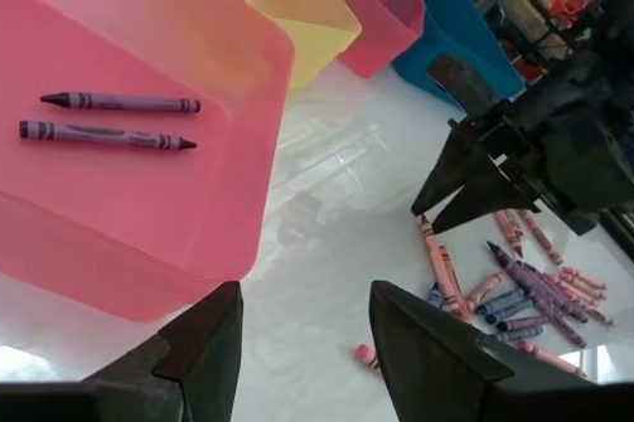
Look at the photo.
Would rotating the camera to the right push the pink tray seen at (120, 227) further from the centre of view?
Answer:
yes
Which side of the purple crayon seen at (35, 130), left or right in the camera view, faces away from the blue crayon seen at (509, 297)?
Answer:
left
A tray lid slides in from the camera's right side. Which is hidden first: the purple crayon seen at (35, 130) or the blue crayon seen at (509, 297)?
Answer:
the blue crayon
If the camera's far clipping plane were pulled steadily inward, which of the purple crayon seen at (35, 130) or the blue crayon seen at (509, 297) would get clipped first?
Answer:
the blue crayon
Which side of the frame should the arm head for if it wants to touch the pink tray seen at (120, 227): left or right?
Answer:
left
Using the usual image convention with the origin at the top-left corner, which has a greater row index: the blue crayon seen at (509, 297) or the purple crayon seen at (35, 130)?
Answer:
the blue crayon
